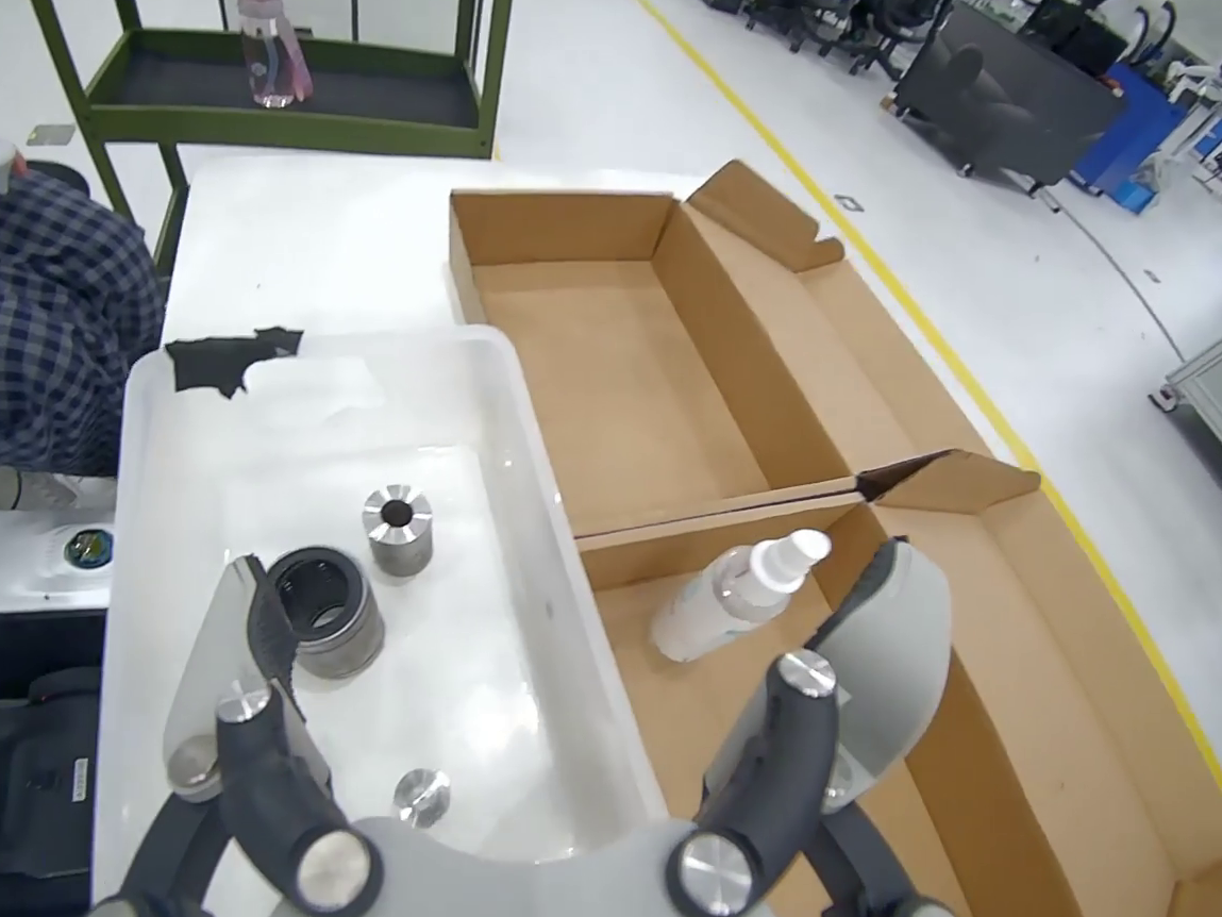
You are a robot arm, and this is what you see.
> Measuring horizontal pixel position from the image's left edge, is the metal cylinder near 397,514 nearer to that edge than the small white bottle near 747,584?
yes
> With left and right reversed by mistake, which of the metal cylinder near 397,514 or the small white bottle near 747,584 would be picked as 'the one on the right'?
the metal cylinder
